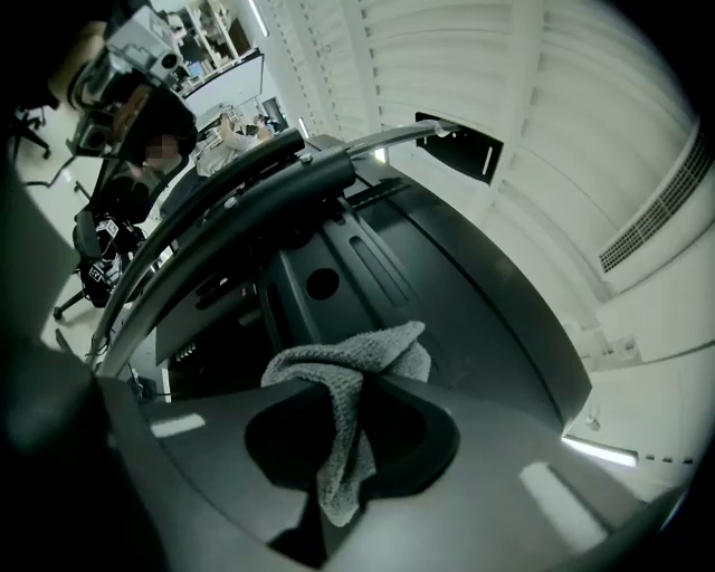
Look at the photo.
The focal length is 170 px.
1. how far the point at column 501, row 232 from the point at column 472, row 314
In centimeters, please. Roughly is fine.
Around 167 centimeters.
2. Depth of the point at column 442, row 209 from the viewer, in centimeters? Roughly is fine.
Roughly 29 centimeters from the viewpoint.
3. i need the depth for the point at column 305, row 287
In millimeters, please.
About 141 millimeters from the camera.
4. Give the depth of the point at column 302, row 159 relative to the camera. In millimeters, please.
I'd say 142 millimeters.
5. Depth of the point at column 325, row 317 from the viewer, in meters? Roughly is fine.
The camera is 0.13 meters from the point at column 325, row 317.
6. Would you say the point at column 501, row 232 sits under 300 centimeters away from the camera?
yes
